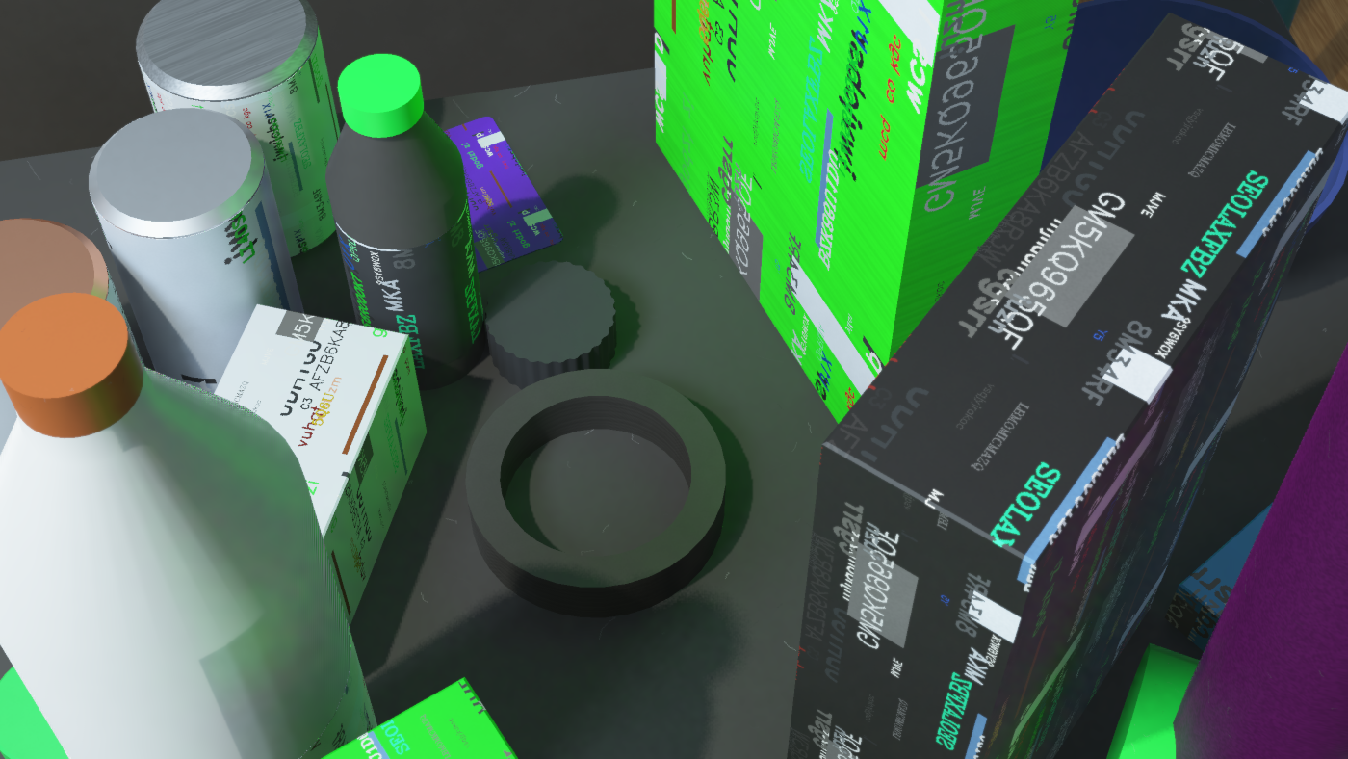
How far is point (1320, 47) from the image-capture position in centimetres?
225.0

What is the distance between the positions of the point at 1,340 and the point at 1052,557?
24.7cm

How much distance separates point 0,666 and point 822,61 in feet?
1.269

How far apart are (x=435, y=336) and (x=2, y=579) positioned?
1.065ft

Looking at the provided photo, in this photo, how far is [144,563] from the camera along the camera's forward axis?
0.456 metres

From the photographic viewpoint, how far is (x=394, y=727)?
0.496 m

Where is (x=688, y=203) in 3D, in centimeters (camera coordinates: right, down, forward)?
(0.7, -8.0, 86.6)

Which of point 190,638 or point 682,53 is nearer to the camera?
point 190,638

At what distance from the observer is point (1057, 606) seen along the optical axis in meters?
0.495

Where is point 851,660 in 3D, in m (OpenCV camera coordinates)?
(0.048, 0.076, 0.515)

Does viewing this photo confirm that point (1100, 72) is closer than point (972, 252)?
No

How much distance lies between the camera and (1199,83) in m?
0.516

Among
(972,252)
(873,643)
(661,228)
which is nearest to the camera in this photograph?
(873,643)

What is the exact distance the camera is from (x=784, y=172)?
0.746 meters

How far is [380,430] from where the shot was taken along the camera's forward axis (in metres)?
0.726

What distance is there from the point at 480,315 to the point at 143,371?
35.8cm

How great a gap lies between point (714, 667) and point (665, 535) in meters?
0.054

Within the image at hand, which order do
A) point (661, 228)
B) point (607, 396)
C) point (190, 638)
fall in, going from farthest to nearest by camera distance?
point (661, 228), point (607, 396), point (190, 638)

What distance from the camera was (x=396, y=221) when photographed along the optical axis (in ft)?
2.350

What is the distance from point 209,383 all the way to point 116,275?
10.0 centimetres

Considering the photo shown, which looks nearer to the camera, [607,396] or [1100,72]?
[607,396]

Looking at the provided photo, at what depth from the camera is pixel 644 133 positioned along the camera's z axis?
2.926 ft

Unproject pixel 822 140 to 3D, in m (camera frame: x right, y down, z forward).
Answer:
(0.055, -0.088, 0.696)
